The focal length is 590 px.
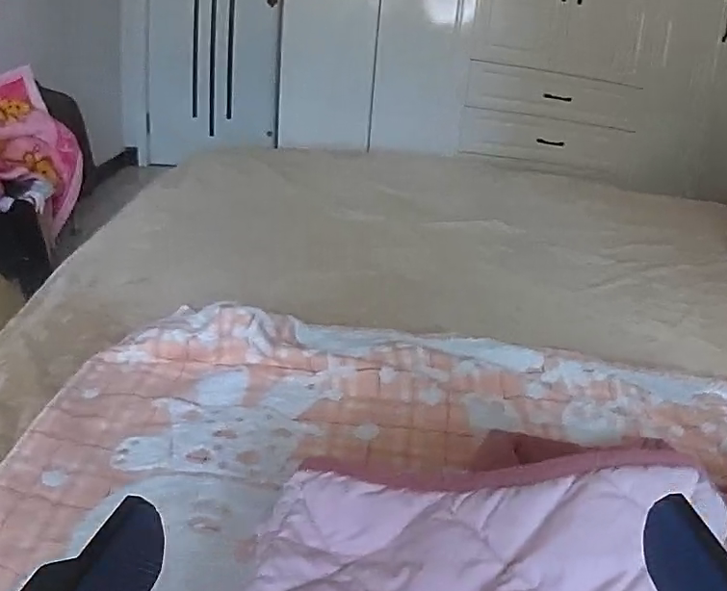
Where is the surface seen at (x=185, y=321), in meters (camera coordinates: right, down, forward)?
(-0.207, 0.027, 0.668)

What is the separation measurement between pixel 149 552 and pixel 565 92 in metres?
2.62

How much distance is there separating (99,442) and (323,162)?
1101 mm

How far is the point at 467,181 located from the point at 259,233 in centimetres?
63.6

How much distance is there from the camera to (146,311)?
765 mm

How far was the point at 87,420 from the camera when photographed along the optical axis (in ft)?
1.81

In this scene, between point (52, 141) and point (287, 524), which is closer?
point (287, 524)

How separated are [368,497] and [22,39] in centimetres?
239.8

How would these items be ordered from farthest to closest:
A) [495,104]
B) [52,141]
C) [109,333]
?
[495,104] → [52,141] → [109,333]

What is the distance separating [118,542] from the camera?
0.09m

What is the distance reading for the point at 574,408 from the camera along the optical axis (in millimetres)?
628

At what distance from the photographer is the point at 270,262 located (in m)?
0.94

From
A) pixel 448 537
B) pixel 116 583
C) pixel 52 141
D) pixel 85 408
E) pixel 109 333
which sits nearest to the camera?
pixel 116 583

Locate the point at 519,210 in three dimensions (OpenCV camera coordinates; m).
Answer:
(0.347, -0.194, 1.290)

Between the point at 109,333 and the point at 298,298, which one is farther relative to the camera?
the point at 298,298

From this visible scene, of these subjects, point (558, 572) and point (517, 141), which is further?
point (517, 141)

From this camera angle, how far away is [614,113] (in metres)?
2.39

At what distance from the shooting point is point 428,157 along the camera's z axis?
1643mm

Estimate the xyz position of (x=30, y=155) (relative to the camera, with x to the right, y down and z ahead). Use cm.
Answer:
(-110.7, -48.0, 171.2)

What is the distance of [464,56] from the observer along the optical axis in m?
2.34

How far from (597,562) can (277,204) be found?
101.2 cm

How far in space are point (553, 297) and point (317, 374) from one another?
43.9cm

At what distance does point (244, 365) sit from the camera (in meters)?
0.66
